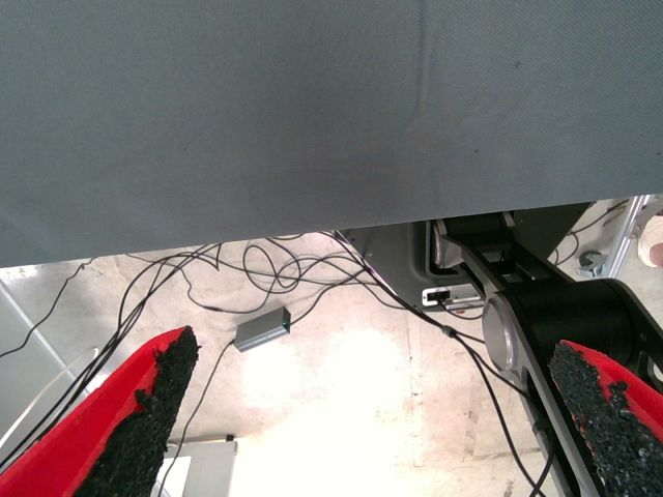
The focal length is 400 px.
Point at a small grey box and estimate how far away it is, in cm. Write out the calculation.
Location: (267, 326)
Opposite edges: (235, 340), (291, 318)
Size in pixels = √((291 - 235)² + (340 - 318)²) = 60 px
Real size ≈ 21.3 cm
Distance = focal length × real size / size in pixels = 400 × 21.3 / 60 = 142.0 cm
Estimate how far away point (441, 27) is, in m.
0.184
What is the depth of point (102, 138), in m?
0.204
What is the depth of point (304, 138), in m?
0.211
